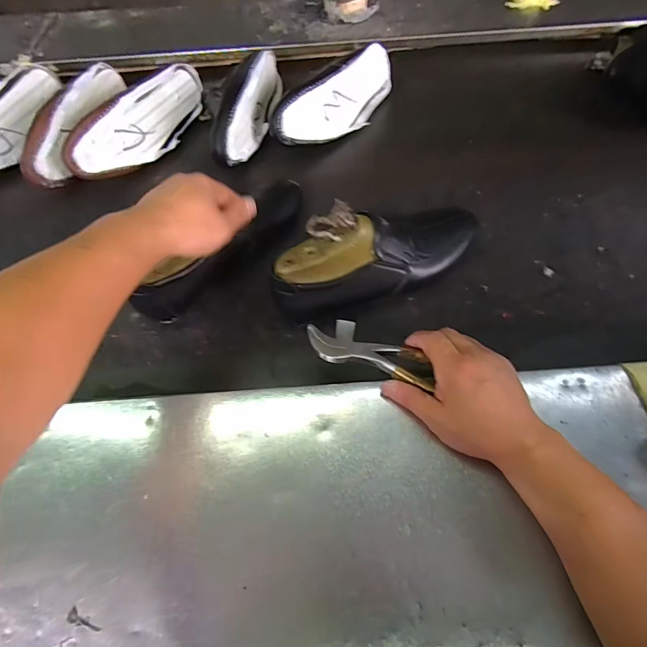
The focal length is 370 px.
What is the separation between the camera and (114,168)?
0.563m

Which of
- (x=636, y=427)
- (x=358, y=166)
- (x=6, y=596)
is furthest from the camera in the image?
(x=358, y=166)

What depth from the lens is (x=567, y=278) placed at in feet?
1.532

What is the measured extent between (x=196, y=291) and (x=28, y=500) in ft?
0.879

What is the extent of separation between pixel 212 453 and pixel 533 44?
947 mm

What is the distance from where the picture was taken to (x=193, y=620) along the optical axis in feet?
0.940

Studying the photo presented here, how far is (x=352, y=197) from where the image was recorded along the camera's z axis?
0.584 meters

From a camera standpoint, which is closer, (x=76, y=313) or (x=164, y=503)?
(x=76, y=313)

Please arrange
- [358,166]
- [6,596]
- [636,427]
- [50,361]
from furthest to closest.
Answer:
[358,166]
[636,427]
[6,596]
[50,361]

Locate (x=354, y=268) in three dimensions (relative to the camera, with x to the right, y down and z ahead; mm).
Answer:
(35, -61, 420)

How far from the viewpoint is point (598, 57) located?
27.09 inches

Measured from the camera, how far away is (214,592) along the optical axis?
0.295m

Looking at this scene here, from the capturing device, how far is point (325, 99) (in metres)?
0.580

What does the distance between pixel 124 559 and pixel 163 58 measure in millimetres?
855

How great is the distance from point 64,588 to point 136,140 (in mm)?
577

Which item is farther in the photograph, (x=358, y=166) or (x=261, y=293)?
(x=358, y=166)

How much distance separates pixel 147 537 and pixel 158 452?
0.069 metres

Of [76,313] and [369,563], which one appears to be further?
[369,563]

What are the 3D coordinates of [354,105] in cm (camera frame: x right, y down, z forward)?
(5.2, -36.3, 62.1)

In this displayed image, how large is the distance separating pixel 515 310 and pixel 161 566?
0.451m

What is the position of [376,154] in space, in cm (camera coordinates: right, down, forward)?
(8.8, -28.3, 62.8)

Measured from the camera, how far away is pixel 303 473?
1.088ft

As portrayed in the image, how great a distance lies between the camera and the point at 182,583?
299 millimetres
